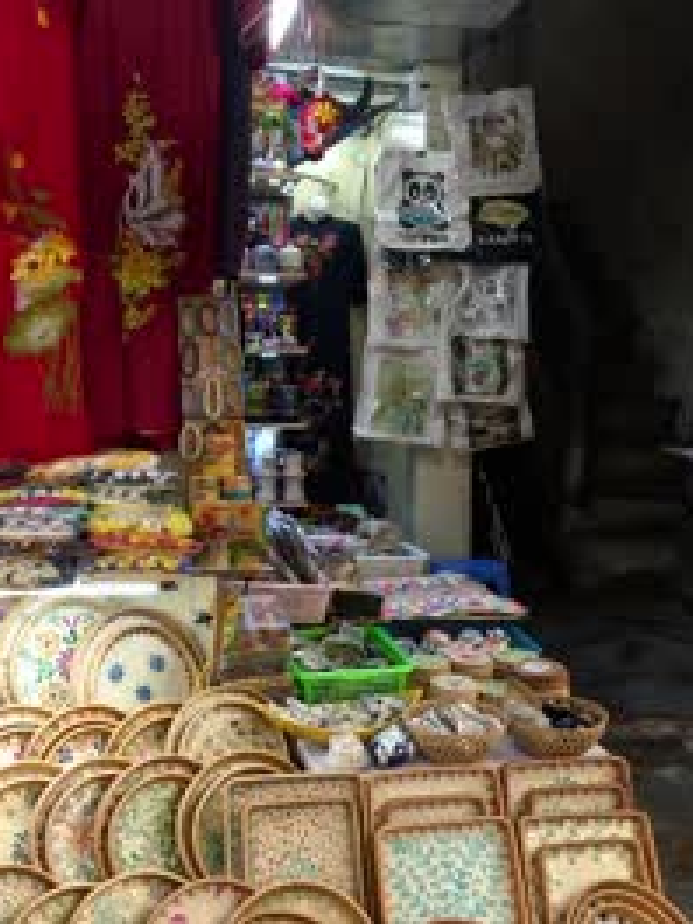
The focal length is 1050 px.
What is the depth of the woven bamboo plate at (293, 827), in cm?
203.5
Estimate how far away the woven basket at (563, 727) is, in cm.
223.2
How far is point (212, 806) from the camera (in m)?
2.070
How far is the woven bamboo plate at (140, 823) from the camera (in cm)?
210.0
